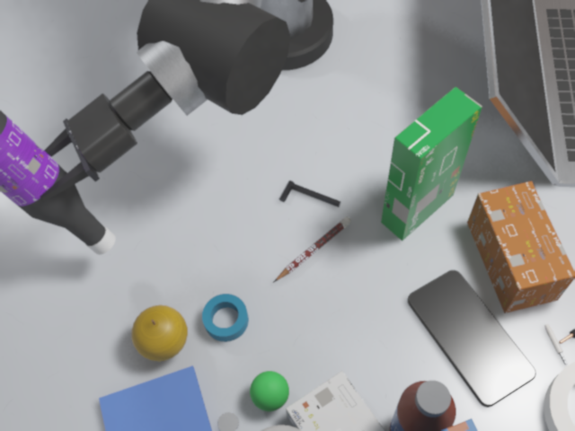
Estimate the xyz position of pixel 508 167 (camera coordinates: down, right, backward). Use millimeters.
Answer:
(-62, 284, -912)

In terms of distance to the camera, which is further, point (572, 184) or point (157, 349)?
point (572, 184)

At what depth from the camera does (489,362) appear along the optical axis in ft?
2.563

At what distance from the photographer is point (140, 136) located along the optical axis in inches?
37.78

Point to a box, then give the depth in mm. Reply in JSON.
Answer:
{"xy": [429, 162], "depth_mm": 732}

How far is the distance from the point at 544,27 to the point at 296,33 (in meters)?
0.353

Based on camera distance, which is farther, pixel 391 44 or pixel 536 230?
pixel 391 44

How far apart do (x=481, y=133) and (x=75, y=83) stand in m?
0.570

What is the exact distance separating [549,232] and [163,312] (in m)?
0.436

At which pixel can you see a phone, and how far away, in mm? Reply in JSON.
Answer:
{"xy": [471, 338], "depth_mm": 795}

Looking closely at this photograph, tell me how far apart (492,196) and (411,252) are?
0.390 feet

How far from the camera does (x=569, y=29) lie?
39.50 inches

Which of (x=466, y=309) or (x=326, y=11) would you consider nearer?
(x=466, y=309)

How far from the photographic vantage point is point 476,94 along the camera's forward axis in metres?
0.970

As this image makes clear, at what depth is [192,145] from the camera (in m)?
0.948

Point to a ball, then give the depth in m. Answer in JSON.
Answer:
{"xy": [269, 391], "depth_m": 0.741}

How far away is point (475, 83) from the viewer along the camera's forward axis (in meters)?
0.980

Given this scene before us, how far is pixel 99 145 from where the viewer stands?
703mm

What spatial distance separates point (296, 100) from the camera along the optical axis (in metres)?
0.978

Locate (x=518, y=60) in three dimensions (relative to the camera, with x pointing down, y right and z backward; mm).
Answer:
(-189, 283, -864)
